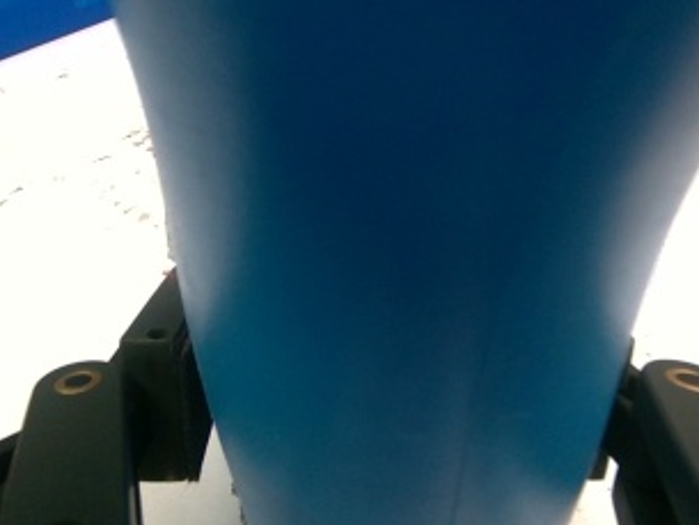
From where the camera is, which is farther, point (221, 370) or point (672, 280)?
point (672, 280)

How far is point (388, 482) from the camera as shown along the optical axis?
63 millimetres

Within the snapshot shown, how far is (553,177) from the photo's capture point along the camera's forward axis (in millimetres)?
42

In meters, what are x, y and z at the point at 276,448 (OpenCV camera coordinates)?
(-0.010, 0.024, 0.064)

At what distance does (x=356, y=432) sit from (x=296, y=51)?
0.042 metres

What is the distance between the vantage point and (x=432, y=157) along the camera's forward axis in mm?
40

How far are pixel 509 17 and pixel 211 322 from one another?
44mm

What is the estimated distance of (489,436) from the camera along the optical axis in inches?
2.34

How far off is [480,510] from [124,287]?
15.3 cm

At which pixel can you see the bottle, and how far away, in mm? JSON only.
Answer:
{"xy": [397, 216], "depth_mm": 43}

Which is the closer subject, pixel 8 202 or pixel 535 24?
pixel 535 24

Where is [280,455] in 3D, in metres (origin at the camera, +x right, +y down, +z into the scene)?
(-0.009, 0.025, 0.064)

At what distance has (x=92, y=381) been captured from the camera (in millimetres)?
68

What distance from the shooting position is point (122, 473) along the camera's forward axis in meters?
0.053

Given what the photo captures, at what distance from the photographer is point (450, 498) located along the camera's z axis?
0.065 meters

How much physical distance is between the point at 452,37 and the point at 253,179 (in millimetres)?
20

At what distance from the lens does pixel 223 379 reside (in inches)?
2.49

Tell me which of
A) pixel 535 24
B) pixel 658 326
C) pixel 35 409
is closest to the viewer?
pixel 535 24
